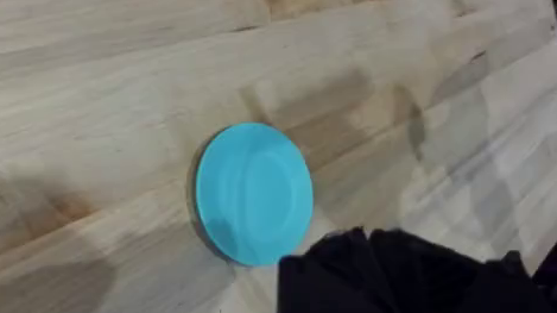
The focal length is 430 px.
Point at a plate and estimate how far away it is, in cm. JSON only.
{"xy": [254, 194], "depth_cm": 35.1}
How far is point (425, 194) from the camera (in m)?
0.508
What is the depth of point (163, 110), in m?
0.313
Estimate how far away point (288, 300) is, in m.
0.144
